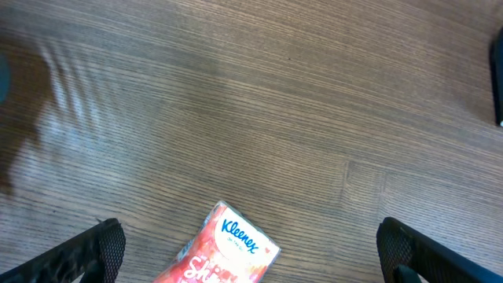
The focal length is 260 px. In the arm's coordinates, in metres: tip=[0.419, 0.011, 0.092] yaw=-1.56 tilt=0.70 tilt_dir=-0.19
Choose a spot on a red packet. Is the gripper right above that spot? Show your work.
Red packet: at (231, 252)
Going straight down, the gripper lands at: (231, 219)
Gap right in the picture ≈ 0.001 m
Gap up in the picture ≈ -0.021 m
Picture right, in the arm's axes = (cos(yaw), sin(yaw)) = (cos(-1.56), sin(-1.56)) = (0.011, -1.000)
Picture up, in the arm's axes = (-sin(yaw), cos(yaw)) = (1.000, 0.011)
Move = gap right × picture right + gap up × picture up = 0.001 × (0.011, -1.000) + (-0.021) × (1.000, 0.011) = (-0.021, -0.001) m
Goal = tip + move = (0.419, 0.011) + (-0.021, -0.001) = (0.398, 0.010) m
Distance to move = √((-0.021)² + (-0.001)²) = 0.021 m
Lined up (within 0.02 m)? 0.021 ≥ 0.02, so no
